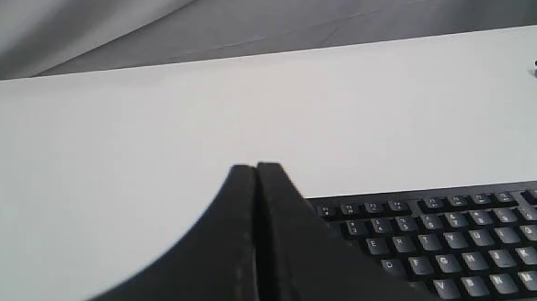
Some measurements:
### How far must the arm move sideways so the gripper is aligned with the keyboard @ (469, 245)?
15.1 centimetres right.

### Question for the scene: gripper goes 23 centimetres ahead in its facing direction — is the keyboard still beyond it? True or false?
False.

